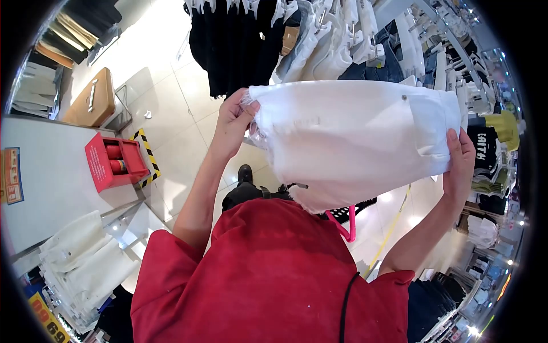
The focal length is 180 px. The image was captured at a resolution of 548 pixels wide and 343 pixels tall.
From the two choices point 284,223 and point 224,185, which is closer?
point 284,223

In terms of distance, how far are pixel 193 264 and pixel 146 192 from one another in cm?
153.0

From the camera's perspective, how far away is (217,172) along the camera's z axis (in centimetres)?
31.0

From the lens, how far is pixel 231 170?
1.385 metres

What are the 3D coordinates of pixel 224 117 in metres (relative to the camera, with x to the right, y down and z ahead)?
(-0.063, -0.092, 0.266)

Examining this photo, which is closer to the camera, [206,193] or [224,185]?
[206,193]

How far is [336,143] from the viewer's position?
22.6 cm

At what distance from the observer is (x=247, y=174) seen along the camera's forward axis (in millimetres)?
1358

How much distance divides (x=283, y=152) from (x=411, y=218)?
250.1 centimetres

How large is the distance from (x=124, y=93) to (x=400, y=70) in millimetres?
2097

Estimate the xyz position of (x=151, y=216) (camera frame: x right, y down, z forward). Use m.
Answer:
(-1.069, 0.387, 1.373)

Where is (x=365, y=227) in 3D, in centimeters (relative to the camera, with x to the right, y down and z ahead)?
(103.8, 53.0, 152.1)

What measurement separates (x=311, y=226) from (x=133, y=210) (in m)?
1.691

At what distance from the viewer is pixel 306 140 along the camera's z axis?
24.7 cm

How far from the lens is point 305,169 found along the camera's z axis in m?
0.280

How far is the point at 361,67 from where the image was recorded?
34.1cm

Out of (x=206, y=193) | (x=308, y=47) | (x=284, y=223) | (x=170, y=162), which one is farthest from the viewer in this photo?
(x=170, y=162)

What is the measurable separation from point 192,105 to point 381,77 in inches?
57.09

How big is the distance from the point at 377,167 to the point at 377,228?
1.818m

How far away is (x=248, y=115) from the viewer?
0.267m

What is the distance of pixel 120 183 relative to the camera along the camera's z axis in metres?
0.970

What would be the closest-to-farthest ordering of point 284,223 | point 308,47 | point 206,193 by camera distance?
point 308,47
point 206,193
point 284,223
